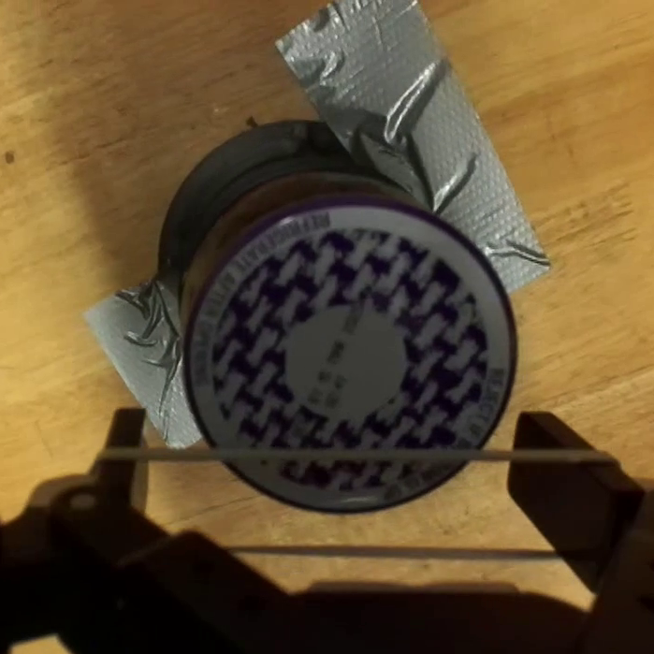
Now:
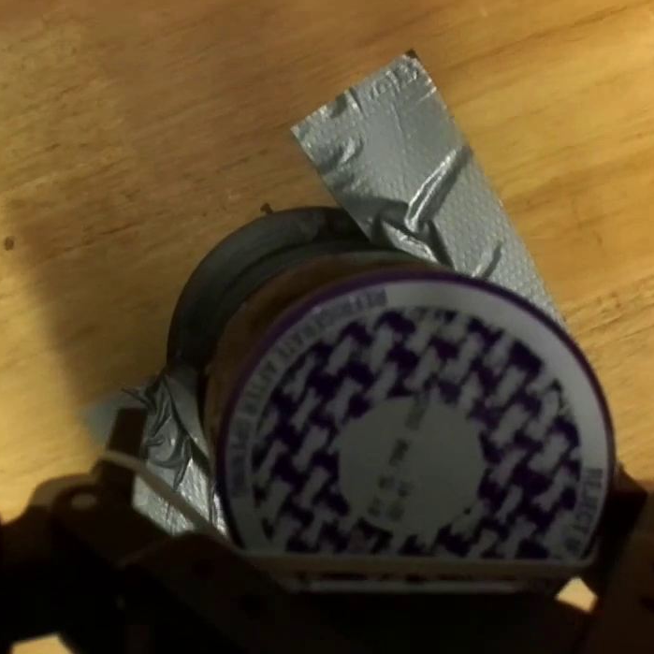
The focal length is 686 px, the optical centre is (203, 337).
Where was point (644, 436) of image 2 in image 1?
[604, 339]
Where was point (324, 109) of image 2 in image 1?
[307, 22]
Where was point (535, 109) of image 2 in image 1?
[515, 21]
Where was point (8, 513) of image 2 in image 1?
[18, 406]
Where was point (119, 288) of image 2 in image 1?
[113, 199]
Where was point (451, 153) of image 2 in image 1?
[430, 67]
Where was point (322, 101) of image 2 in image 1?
[306, 15]
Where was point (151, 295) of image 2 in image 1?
[143, 206]
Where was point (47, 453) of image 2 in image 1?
[51, 351]
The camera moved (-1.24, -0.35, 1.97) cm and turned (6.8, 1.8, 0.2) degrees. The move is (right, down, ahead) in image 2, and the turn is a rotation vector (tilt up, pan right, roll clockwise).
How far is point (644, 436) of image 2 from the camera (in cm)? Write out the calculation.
In image 1: (604, 339)
Lens distortion: small
With the camera's turn undone = (604, 339) rotated by (-6.8, -1.8, -0.2) degrees = (578, 419)
Disparity in x = 578 - 644 = -66 px
Pixels from centre = 578 - 203 = 375 px
Depth = (focal length × move right - pixels from centre × move ahead) / disparity = (686 × (-1.24) - 375 × 1.97) / (-66) = (-850.64 - 738.75) / (-66) = -1589.39 / (-66) = 24.1 cm
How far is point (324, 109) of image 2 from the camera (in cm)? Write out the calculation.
In image 1: (307, 22)
Lens distortion: small
With the camera's turn undone = (307, 22) rotated by (-6.8, -1.8, -0.2) degrees = (280, 117)
Disparity in x = 280 - 324 = -44 px
Pixels from centre = 280 - 203 = 77 px
Depth = (focal length × move right - pixels from centre × move ahead) / disparity = (686 × (-1.24) - 77 × 1.97) / (-44) = (-850.64 - 151.69) / (-44) = -1002.33 / (-44) = 22.8 cm
